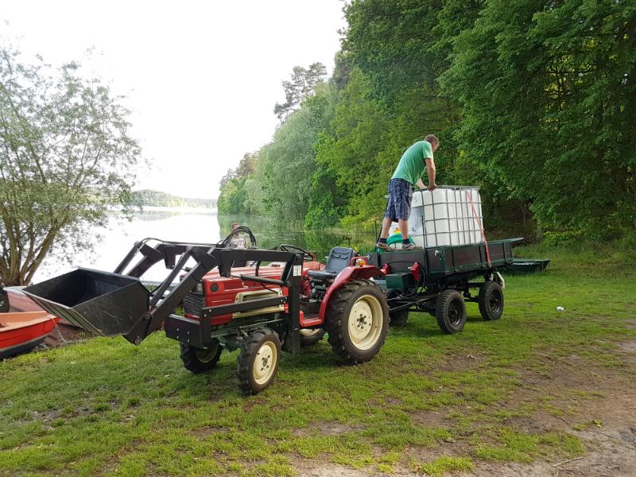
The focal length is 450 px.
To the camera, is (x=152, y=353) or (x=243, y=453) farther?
(x=152, y=353)

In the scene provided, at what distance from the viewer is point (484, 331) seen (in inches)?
268

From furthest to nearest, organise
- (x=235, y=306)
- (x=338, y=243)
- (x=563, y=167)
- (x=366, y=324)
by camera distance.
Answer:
(x=338, y=243)
(x=563, y=167)
(x=366, y=324)
(x=235, y=306)

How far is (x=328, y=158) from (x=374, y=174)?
5602mm

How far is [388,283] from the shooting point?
21.8ft

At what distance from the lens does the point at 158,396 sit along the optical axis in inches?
174

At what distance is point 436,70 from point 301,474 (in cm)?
1989

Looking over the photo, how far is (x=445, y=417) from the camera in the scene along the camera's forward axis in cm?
380

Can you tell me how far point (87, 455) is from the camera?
3244mm

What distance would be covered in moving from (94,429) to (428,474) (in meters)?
2.66

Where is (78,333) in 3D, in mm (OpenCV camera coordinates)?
(-4069, 1613, 7598)

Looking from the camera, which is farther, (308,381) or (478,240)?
(478,240)

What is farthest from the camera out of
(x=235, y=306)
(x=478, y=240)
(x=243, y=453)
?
(x=478, y=240)

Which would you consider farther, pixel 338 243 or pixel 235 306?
pixel 338 243

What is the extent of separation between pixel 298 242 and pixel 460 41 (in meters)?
20.4

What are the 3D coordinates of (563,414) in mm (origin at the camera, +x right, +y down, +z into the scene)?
(2088, 1499, 3811)

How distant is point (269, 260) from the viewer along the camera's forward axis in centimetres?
456

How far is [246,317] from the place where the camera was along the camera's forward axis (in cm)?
457

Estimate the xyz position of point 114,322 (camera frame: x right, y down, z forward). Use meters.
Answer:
(-1.63, 0.67, 3.58)

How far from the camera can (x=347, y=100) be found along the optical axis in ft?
120

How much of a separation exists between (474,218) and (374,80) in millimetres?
15170

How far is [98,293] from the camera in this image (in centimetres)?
413

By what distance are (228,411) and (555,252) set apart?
16.0m
